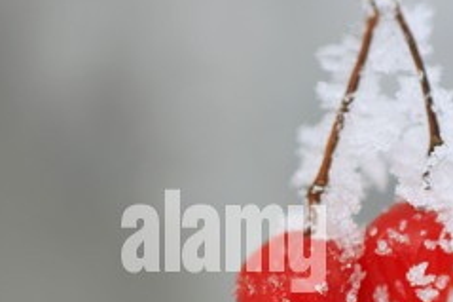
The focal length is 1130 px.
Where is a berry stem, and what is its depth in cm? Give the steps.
Pixel: (342, 114)
Opposite edges: (313, 221), (376, 6)
Size in the image = √((376 - 313)² + (221 - 6)²) = 224 px
Actual size ≈ 1.7 cm
Depth = focal length × actual size / size in the image = 1130 × 1.7 / 224 = 8.6 cm
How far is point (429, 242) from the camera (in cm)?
8.3
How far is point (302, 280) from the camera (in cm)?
8.2
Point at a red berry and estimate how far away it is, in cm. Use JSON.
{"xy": [412, 266], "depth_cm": 8.2}
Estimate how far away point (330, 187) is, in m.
0.085
